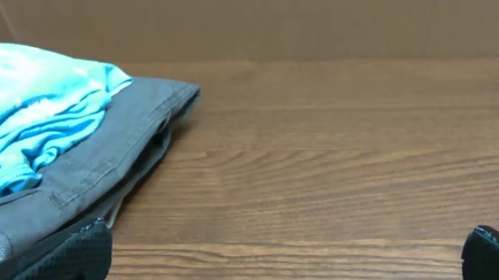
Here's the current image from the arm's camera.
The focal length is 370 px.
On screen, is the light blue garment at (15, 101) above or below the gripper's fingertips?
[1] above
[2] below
[1] above
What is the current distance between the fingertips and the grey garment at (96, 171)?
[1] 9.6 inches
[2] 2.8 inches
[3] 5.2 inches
[1] 9.6 inches
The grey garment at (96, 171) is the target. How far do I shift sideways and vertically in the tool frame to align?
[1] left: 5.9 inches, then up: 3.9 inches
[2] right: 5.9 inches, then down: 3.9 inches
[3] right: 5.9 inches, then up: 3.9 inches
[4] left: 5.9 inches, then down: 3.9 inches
[4] left: 5.9 inches, then down: 3.9 inches
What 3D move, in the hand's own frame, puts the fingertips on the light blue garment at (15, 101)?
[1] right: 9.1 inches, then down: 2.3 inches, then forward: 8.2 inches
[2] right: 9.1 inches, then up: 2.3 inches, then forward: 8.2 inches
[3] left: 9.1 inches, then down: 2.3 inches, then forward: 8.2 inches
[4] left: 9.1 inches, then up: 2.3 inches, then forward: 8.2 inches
[3] left: 9.1 inches, then down: 2.3 inches, then forward: 8.2 inches
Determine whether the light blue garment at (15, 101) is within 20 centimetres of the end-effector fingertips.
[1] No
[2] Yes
[1] No
